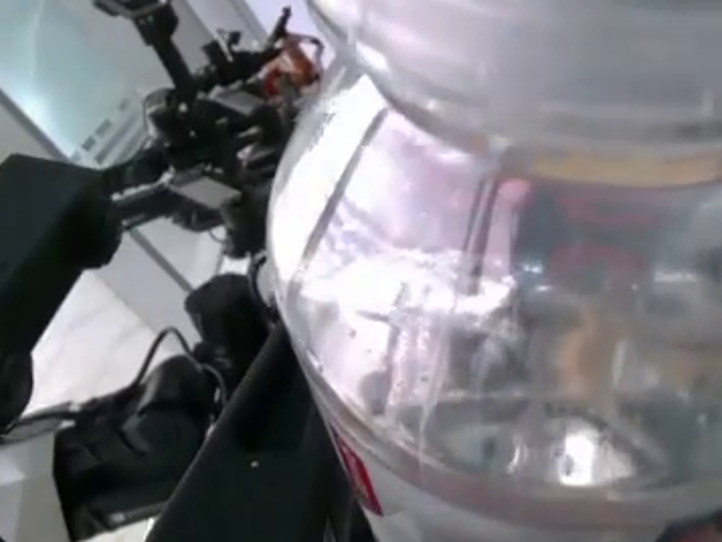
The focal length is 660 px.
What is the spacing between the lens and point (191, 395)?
601 millimetres

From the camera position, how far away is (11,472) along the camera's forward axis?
631 millimetres

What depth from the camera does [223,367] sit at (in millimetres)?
598

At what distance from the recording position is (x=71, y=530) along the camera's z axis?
64.8cm

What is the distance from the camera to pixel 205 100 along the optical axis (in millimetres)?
1646

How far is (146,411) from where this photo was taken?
599 millimetres

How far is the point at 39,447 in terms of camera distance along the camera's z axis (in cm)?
63.4

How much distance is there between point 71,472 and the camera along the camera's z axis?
2.075 ft

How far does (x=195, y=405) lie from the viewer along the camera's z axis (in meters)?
0.600
